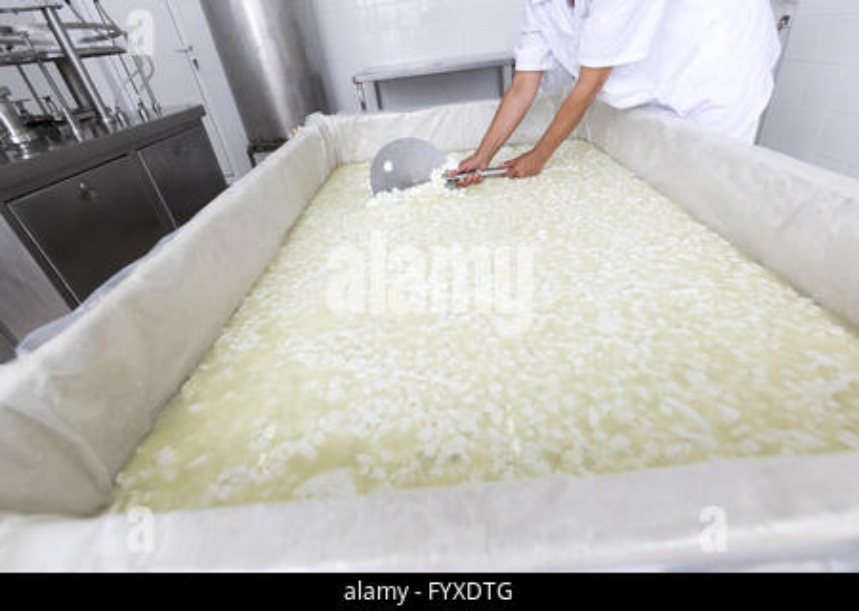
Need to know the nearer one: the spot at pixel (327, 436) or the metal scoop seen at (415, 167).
spot at pixel (327, 436)

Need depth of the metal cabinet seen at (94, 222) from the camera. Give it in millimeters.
1646

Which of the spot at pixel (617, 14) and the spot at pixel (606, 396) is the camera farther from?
spot at pixel (617, 14)

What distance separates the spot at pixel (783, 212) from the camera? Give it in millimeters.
905

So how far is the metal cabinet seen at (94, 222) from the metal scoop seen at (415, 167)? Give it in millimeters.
1093

